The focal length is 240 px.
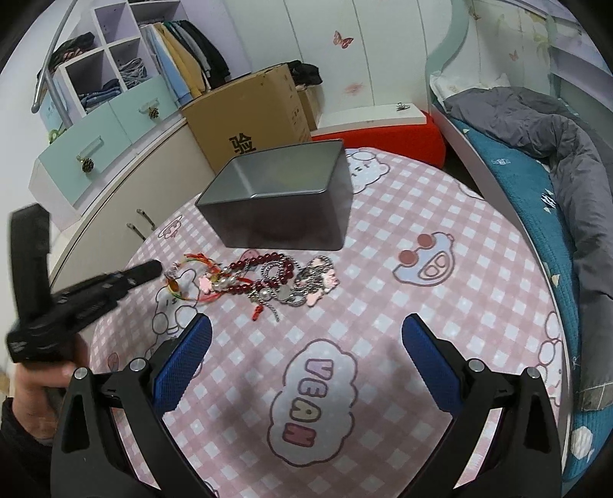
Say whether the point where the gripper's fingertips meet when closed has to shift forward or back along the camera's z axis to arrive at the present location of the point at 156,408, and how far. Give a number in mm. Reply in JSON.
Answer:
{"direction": "back", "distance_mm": 77}

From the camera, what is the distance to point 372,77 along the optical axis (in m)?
1.15

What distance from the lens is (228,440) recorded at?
128 mm

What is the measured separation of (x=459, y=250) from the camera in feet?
0.58

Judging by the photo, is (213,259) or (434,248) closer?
(434,248)

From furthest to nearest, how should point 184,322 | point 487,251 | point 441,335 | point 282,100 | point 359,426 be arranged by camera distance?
point 282,100 > point 184,322 > point 487,251 > point 441,335 > point 359,426

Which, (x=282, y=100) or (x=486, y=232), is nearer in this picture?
(x=486, y=232)

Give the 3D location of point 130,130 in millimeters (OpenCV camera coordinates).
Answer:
(-711, -487, 672)

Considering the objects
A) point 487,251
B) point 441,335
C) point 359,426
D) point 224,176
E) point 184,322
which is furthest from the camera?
point 224,176

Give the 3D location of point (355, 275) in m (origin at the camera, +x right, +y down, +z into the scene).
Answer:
(0.042, 0.021, 0.196)

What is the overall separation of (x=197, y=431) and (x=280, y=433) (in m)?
0.07

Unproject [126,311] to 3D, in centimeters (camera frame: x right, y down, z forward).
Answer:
(-24.8, 8.5, 24.9)

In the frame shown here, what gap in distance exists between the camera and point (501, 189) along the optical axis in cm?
58.0

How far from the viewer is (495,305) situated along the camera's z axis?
0.452ft

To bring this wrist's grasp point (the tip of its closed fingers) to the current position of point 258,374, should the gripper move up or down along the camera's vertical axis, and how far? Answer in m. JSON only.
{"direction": "down", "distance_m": 0.060}

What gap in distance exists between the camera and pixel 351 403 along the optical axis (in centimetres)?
13.1

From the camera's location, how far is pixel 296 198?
0.589ft

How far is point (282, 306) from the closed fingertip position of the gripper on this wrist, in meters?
0.07

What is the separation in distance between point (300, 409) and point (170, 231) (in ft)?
1.06

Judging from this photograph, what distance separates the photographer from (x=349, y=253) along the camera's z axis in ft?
0.70

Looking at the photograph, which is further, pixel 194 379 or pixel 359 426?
pixel 194 379

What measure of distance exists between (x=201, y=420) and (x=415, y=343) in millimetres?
173

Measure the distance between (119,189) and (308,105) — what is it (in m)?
0.99

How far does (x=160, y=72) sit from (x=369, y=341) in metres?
1.33

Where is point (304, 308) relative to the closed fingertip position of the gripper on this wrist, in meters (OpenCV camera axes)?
(-0.002, 0.011, 0.061)

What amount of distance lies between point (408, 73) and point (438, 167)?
2.084 ft

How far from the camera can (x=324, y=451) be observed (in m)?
0.11
